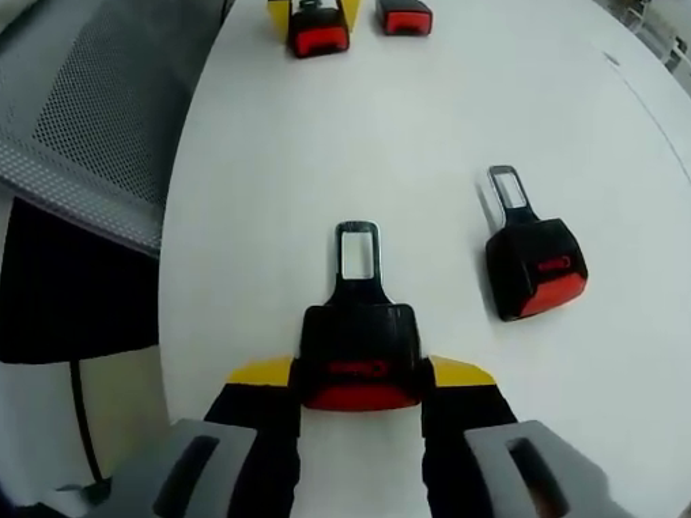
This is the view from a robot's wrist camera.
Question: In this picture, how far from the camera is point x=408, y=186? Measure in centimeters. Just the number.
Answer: 16.5

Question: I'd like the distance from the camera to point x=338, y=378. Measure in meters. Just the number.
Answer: 0.111

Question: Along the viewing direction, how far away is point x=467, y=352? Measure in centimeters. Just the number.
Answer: 13.2

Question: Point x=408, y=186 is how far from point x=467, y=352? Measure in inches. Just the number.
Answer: 3.9

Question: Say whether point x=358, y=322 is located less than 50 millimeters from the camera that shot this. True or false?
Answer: false

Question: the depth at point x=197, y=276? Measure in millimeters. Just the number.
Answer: 149

